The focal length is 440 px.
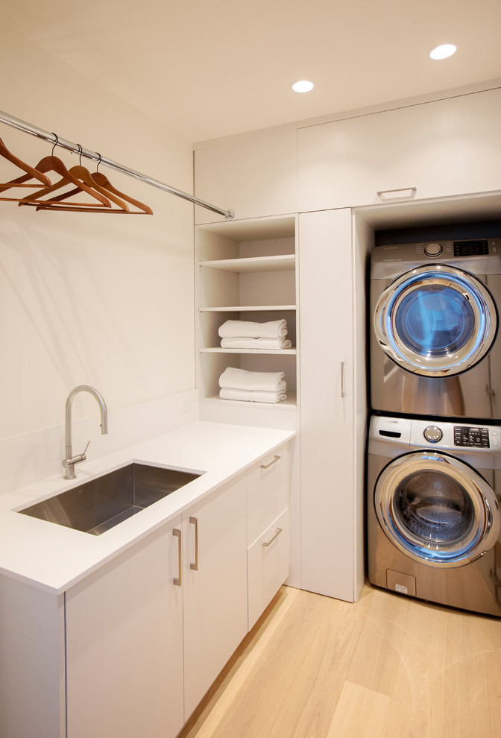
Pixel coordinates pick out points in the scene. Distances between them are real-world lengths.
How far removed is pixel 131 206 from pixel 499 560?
237 centimetres

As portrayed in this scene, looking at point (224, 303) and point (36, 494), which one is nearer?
point (36, 494)

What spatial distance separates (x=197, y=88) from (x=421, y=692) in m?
2.62

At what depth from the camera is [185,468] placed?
5.67ft

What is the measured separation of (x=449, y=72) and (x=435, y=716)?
8.13 ft

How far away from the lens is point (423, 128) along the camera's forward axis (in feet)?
6.42

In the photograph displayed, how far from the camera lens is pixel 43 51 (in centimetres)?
162

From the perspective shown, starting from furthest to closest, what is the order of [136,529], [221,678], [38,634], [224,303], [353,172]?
[224,303], [353,172], [221,678], [136,529], [38,634]

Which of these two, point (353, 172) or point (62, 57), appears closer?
point (62, 57)

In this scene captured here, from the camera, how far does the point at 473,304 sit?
2.06m

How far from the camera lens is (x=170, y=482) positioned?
5.83 ft

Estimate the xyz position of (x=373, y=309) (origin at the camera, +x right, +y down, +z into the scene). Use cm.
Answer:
(63, -30, 225)

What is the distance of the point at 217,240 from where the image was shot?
268cm

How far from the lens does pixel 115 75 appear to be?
1.80 metres

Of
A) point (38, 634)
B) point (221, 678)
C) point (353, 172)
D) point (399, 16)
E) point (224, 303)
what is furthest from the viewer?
point (224, 303)

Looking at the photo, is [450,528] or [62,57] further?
[450,528]

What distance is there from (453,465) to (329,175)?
152cm

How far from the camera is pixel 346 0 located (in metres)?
1.38

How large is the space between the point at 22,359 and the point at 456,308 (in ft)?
6.27

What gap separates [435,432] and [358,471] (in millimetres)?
424

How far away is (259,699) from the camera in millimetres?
1646

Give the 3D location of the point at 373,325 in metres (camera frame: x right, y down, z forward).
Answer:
(0.64, -0.22, 2.26)

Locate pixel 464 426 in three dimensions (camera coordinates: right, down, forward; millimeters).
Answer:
(1026, 274, 2102)
